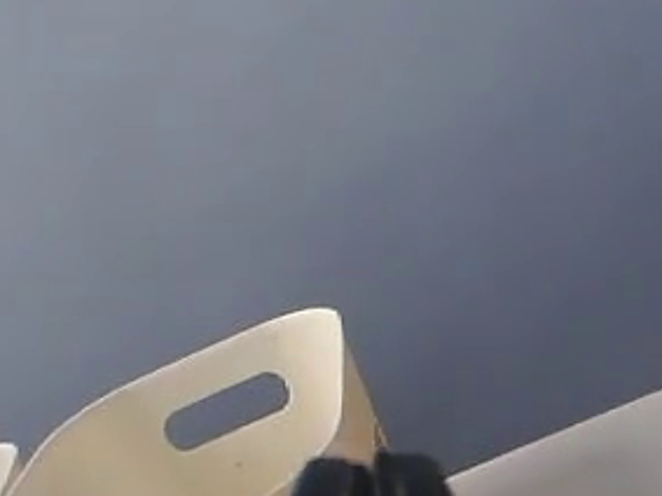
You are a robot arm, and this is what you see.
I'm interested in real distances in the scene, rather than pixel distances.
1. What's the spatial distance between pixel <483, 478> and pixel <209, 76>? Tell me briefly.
As the crow flies, pixel <483, 478> to pixel <209, 76> is 39.0 cm.
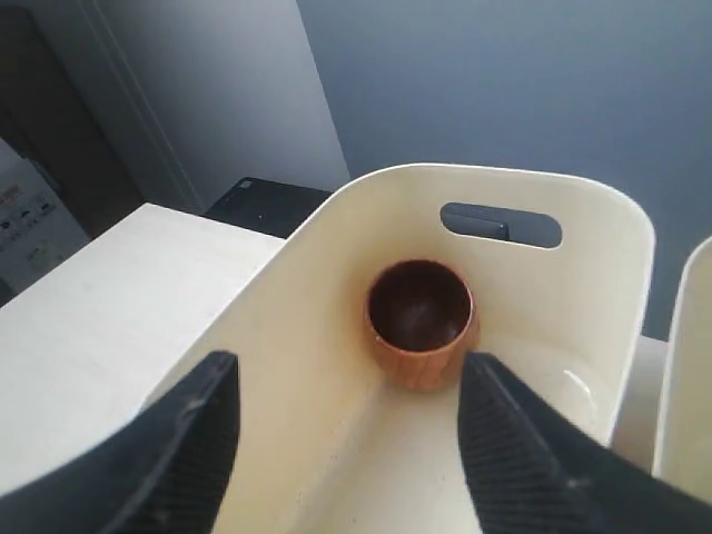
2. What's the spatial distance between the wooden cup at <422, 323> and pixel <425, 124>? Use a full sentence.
As the crow flies, the wooden cup at <422, 323> to pixel <425, 124> is 43.9 cm.
